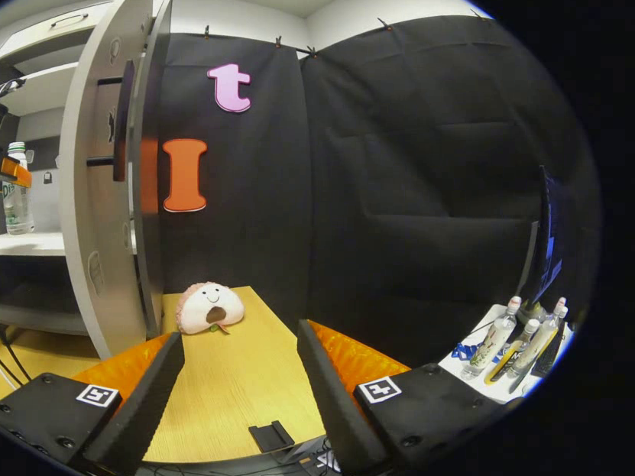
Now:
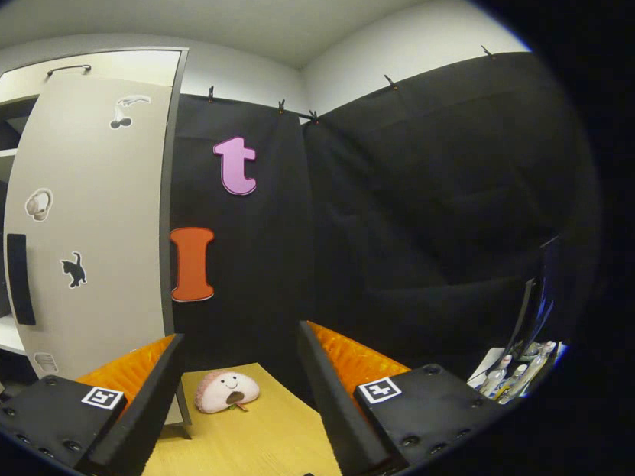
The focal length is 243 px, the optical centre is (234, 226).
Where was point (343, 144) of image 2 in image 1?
[340, 74]
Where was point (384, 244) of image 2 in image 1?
[380, 166]
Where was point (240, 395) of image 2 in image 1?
[221, 312]
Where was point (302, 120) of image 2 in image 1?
[301, 54]
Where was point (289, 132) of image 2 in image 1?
[286, 63]
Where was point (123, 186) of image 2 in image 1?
hidden
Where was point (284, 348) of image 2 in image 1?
[278, 270]
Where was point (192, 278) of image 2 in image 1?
[185, 188]
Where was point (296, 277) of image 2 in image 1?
[290, 196]
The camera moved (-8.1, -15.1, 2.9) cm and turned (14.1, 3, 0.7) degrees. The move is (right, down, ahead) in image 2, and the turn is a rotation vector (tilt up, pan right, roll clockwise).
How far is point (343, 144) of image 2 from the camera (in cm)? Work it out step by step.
In image 1: (340, 74)
Lens distortion: too large to triangulate
Depth by eye ≈ 105.6 cm
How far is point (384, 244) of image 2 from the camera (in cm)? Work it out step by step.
In image 1: (380, 166)
Lens distortion: too large to triangulate
Depth by eye ≈ 86.3 cm
